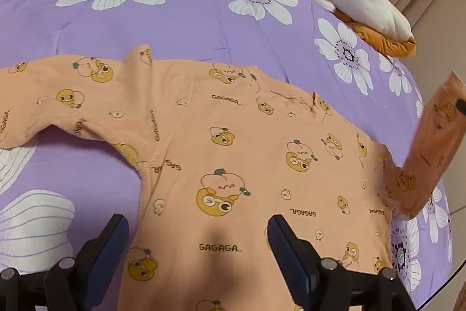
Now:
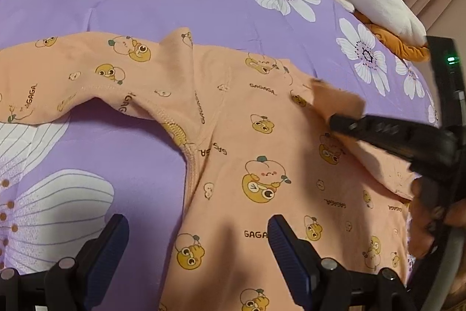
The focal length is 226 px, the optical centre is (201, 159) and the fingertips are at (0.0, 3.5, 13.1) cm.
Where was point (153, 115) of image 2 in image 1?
[104, 137]
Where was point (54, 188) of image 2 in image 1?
[25, 206]
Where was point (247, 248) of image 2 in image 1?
[203, 260]
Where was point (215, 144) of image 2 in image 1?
[168, 161]
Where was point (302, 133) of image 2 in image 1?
[267, 142]
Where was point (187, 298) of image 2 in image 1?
[142, 307]
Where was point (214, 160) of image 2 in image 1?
[166, 176]
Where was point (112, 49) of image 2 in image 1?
[76, 72]
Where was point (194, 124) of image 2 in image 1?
[146, 142]
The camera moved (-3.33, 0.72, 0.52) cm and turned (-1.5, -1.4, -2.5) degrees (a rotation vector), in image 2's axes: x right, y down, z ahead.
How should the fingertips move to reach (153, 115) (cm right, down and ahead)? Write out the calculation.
Same point in image 1: (104, 137)
Lens distortion: too large to triangulate
Estimated depth ≈ 14.9 cm
Right of the camera = (x - centre x) × depth / focal length = (153 - 201) × 14.9 / 226 = -3.2 cm
Down from the camera = (y - centre y) × depth / focal length = (115 - 159) × 14.9 / 226 = -2.9 cm
Offset = (right, down, depth) - fingertips = (-3.2, -2.9, 14.9) - (0.0, 3.5, 13.1) = (-3.2, -6.4, 1.8) cm
Between the fingers? no
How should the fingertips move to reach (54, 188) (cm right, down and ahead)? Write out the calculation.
Same point in image 1: (25, 206)
Lens distortion: too large to triangulate
Estimated depth ≈ 13.4 cm
Right of the camera ≈ -10.3 cm
Down from the camera ≈ 2.1 cm
Offset = (right, down, depth) - fingertips = (-10.3, 2.1, 13.4) - (0.0, 3.5, 13.1) = (-10.3, -1.4, 0.3) cm
Between the fingers? no
